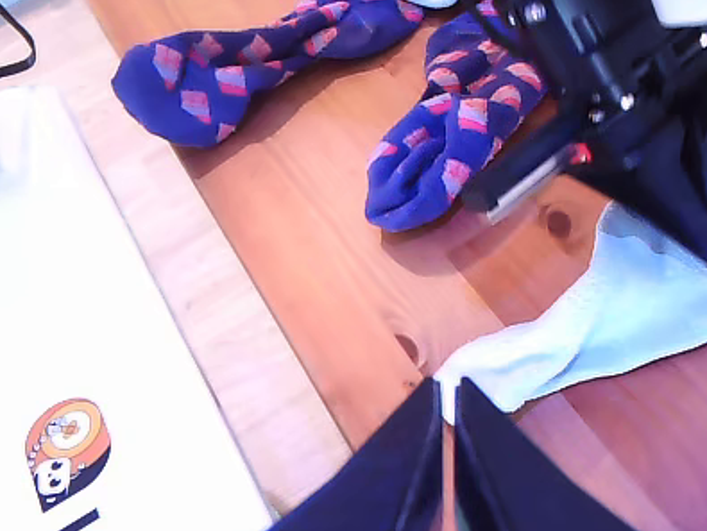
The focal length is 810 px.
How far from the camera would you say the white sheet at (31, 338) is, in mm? It's 406 millimeters away.
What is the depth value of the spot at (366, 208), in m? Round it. It's about 0.40 meters away.
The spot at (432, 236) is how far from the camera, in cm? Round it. Roughly 41 centimeters from the viewpoint.
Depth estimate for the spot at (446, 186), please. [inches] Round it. 15 inches.
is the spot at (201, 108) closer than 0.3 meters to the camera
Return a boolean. false
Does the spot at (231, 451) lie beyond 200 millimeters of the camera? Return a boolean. true
